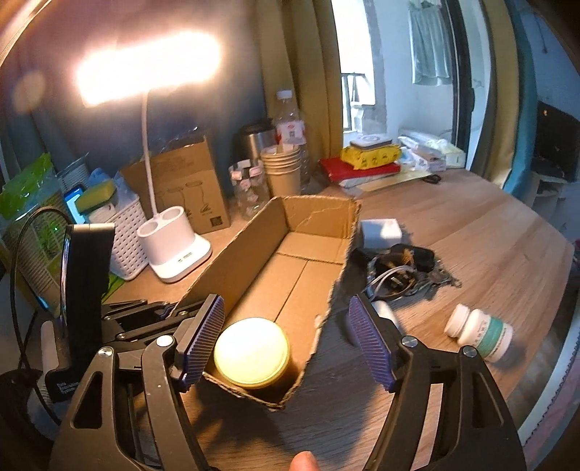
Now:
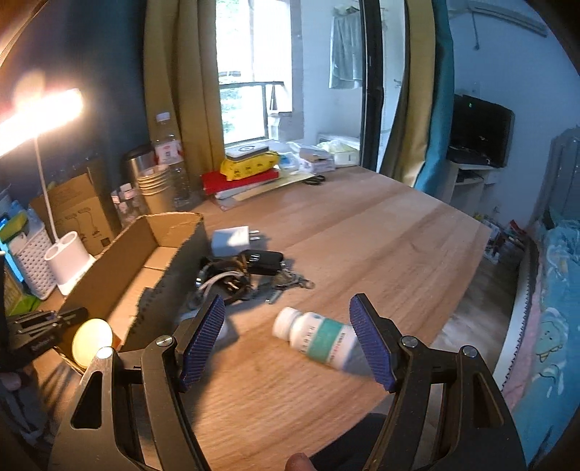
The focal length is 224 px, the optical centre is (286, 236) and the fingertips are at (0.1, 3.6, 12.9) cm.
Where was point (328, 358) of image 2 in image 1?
[492, 351]
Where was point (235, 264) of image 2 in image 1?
[401, 259]
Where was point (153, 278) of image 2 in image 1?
[292, 266]
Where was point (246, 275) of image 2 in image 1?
[415, 270]
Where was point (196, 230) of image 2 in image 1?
[356, 219]
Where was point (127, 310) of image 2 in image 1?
[265, 301]
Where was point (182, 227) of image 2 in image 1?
[328, 213]
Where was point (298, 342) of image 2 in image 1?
[472, 337]
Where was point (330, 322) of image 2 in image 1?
[495, 318]
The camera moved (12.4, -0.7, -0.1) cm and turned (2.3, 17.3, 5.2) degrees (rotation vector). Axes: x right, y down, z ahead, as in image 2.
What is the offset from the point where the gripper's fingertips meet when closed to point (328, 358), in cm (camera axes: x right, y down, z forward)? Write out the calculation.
Same point in image 1: (492, 351)
Lens distortion: too large to triangulate
Estimated depth ≈ 17.2 cm
Right of the camera ≈ 3.7 cm
Down from the camera ≈ 10.7 cm
Offset = (right, down, depth) − fingertips = (3.7, 10.7, 17.2) − (0.1, 3.6, 12.9) = (3.6, 7.1, 4.3) cm
Between the fingers? no
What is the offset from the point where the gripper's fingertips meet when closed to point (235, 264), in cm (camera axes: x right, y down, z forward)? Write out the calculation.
Same point in image 1: (401, 259)
Lens distortion: too large to triangulate
Estimated depth ≈ 27.0 cm
Right of the camera ≈ -6.3 cm
Down from the camera ≈ 3.4 cm
Offset = (right, down, depth) − fingertips = (-6.3, 3.4, 27.0) − (0.1, 3.6, 12.9) = (-6.4, -0.2, 14.1) cm
Between the fingers? no
